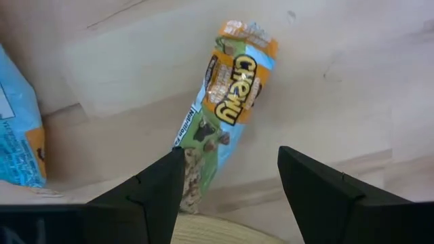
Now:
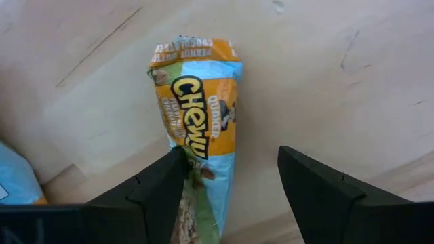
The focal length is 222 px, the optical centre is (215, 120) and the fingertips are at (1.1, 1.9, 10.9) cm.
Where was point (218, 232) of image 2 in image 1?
[209, 184]
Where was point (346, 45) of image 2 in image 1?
[330, 60]
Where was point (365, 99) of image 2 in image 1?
[333, 105]
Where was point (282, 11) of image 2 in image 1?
[292, 22]
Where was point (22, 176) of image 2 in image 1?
[28, 103]
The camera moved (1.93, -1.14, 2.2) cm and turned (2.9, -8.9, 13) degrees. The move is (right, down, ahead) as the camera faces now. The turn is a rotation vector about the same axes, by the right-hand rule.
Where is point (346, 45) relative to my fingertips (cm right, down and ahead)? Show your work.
Match in image 1: (330, 60)
Lens distortion: small
Corrected for the turn = (330, 60) rotated by (-2.9, 8.9, -13) degrees = (358, 37)
Disparity in x = 358 − 346 = 12 px
Pixels from centre = 358 − 215 = 143 px
Depth = (focal length × move right − pixels from centre × move ahead) / disparity = (222 × 1.93 − 143 × 2.2) / 12 = (428.46 − 314.6) / 12 = 113.86 / 12 = 9.5 cm
Right of the camera = (x − centre x) × depth / focal length = (346 − 215) × 9.5 / 222 = 5.6 cm
Down from the camera = (y − centre y) × depth / focal length = (45 − 120) × 9.5 / 222 = -3.2 cm
From the fingertips = (right, down, depth) − fingertips = (5.6, -3.2, 9.5) − (1.1, 1.9, 10.9) = (4.5, -5.1, -1.4) cm
Would the fingertips close on that exact spot? no
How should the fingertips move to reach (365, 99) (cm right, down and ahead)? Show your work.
Match in image 1: (333, 105)
Lens distortion: small, but there's too little parallax to triangulate reliably
Depth by eye ≈ 9.9 cm
Right of the camera = (x − centre x) × depth / focal length = (365 − 215) × 9.9 / 222 = 6.7 cm
Down from the camera = (y − centre y) × depth / focal length = (99 − 120) × 9.9 / 222 = -0.9 cm
From the fingertips = (right, down, depth) − fingertips = (6.7, -0.9, 9.9) − (1.1, 1.9, 10.9) = (5.6, -2.8, -1.0) cm
Would the fingertips close on that exact spot? no
